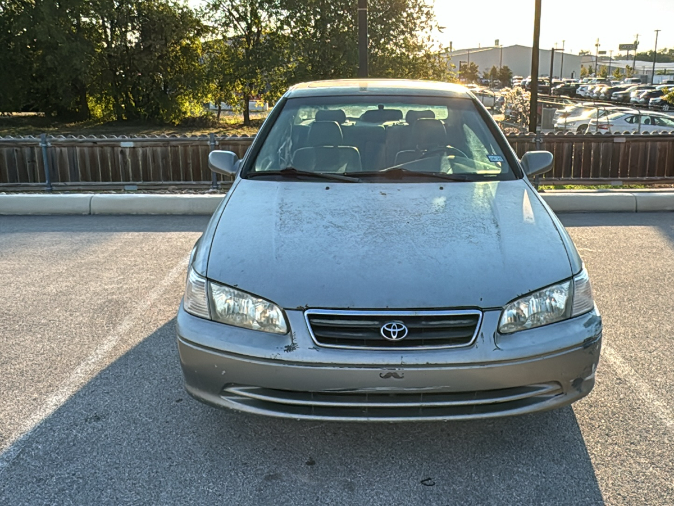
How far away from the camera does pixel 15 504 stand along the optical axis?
2.77 meters

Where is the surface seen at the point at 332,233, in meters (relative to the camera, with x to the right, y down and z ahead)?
(-0.02, -0.09, 3.14)

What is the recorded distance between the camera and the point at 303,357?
269cm

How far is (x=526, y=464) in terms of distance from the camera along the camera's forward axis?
2.93m

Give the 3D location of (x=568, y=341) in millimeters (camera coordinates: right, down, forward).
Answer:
(961, 367, 2755)

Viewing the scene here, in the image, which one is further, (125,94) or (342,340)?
(125,94)

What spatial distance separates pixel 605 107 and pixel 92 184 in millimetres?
23174

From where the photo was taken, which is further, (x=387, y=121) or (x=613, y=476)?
(x=387, y=121)

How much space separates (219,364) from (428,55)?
25.3 meters

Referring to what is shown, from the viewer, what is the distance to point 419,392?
2.68 meters

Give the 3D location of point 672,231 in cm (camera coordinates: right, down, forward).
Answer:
(374, -24, 734)

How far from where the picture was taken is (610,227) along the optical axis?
7.63m

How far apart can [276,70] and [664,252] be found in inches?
986

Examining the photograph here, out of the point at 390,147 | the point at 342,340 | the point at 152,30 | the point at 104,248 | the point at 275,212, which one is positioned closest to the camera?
the point at 342,340

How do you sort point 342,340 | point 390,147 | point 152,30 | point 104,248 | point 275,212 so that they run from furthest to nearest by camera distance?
point 152,30 > point 104,248 > point 390,147 > point 275,212 > point 342,340

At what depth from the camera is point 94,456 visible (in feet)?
10.2

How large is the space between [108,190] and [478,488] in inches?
377

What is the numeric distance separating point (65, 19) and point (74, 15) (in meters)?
0.65

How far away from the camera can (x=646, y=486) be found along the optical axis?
9.04ft

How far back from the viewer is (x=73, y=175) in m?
11.1

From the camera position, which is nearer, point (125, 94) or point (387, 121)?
point (387, 121)

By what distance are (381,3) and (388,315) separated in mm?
24411

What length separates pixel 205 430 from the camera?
330cm
